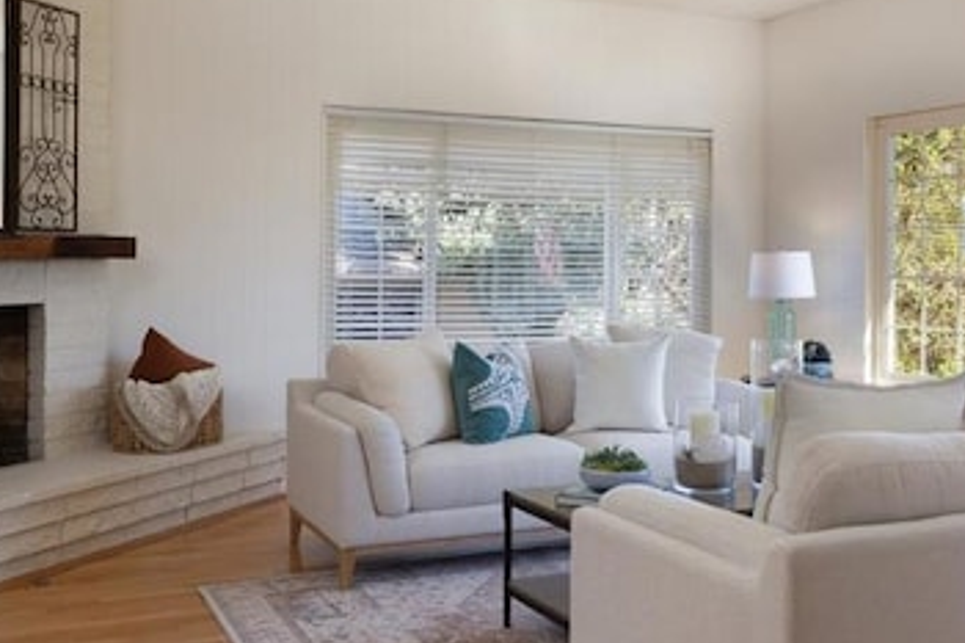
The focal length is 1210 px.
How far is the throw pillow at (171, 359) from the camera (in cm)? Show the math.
Endpoints: (146, 329), (211, 368)
Actual span: about 33.8 cm
Span in pixels = sqrt((211 - 146)^2 + (368 - 329)^2) = 76 px
Depth = focal length * actual span / span in pixels = 1210 * 33.8 / 76 = 538.1 cm
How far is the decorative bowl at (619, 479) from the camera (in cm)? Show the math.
Endpoints: (580, 481), (652, 481)
Actual span: about 23.3 cm
Span in pixels = 652 - 580 = 72 px
Depth = focal length * actual span / span in pixels = 1210 * 23.3 / 72 = 391.6 cm
